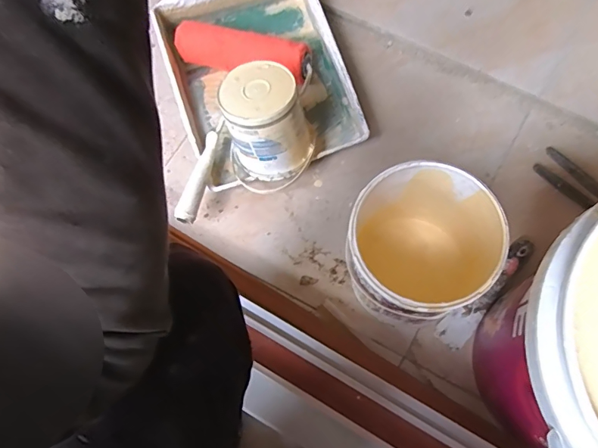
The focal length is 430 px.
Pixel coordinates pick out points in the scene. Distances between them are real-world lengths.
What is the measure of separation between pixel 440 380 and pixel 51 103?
0.569 metres

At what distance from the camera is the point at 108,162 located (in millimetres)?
214

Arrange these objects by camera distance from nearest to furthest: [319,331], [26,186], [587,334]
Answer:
[26,186] → [587,334] → [319,331]

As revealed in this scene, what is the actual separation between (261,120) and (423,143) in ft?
0.950

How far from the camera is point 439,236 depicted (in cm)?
63.9

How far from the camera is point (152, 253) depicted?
0.795ft

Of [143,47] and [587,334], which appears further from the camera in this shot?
[587,334]

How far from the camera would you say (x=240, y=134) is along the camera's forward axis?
615 millimetres

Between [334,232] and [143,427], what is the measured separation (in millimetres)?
428

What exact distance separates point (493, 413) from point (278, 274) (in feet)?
1.213

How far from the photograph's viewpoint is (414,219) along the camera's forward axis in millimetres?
650

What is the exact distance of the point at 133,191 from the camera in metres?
0.225

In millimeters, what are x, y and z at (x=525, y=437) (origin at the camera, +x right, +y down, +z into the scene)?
(298, 280, 513)

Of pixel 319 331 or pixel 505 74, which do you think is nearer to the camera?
pixel 319 331

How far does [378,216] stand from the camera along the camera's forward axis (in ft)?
2.200

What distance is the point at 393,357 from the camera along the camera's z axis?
24.10 inches

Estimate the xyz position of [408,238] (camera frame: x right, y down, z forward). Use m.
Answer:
(0.173, 0.025, 0.662)

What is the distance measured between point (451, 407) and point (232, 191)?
0.472 m

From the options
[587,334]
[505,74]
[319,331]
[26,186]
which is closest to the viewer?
[26,186]

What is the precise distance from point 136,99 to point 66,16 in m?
0.042

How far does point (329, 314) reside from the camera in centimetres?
63.9

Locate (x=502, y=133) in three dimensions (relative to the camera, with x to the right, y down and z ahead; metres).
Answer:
(0.342, -0.149, 0.712)

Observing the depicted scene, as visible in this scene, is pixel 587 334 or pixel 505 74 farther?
pixel 505 74
